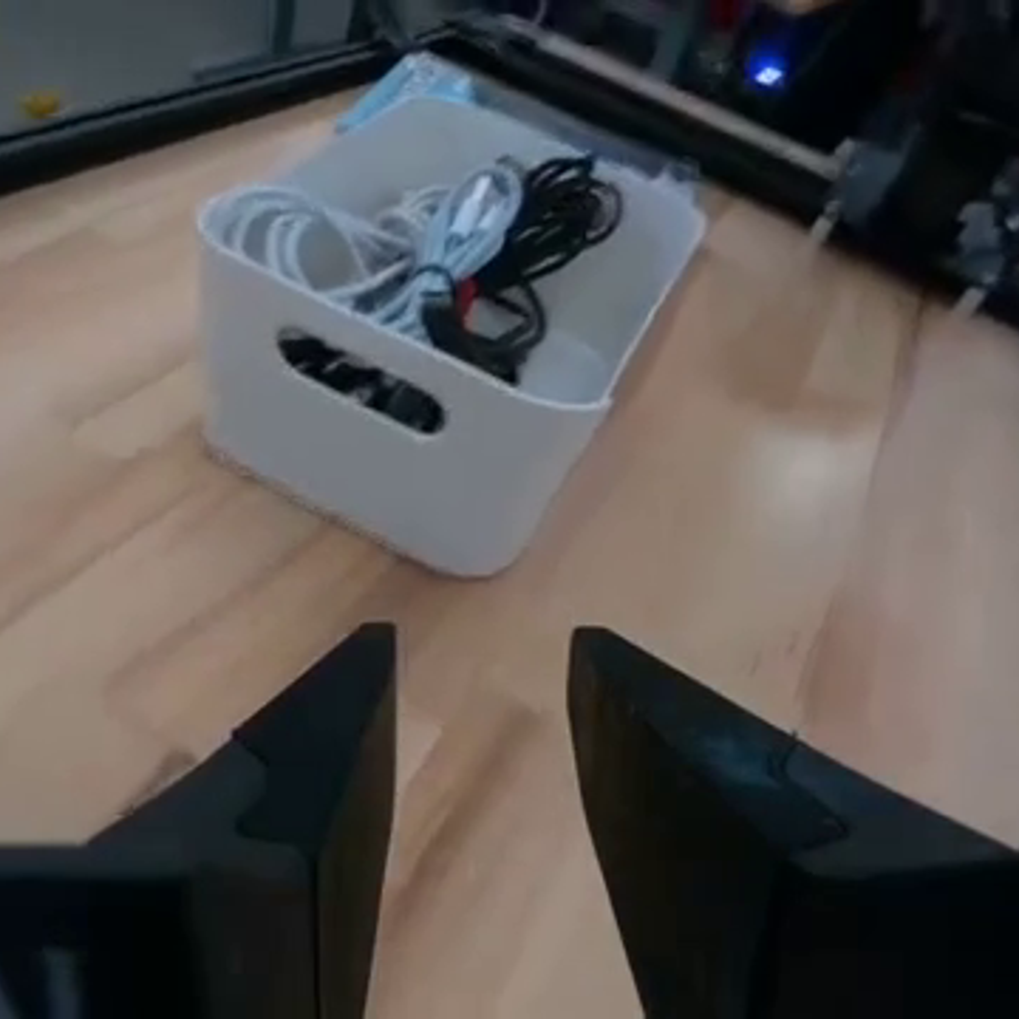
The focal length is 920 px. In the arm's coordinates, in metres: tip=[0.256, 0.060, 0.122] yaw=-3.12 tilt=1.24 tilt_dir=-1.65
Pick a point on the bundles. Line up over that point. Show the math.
Bundles: at (459, 233)
Where the gripper would land: below the image
Gap right in the image ≈ 0.016 m
Gap up in the image ≈ 0.228 m
Image right, in the arm's axes = (cos(yaw), sin(yaw)) = (cos(-3.12), sin(-3.12)) = (-1.000, -0.022)
Image up, in the arm's axes = (-sin(yaw), cos(yaw)) = (0.022, -1.000)
Move = gap right × image right + gap up × image up = 0.016 × (-1.000, -0.022) + 0.228 × (0.022, -1.000) = (-0.011, -0.228) m
New position = tip + move = (0.256, 0.060) + (-0.011, -0.228) = (0.245, -0.168) m
Distance to move = √((-0.011)² + (-0.228)²) = 0.228 m
Already lined up (within 0.02 m)? 0.228 ≥ 0.02, so no
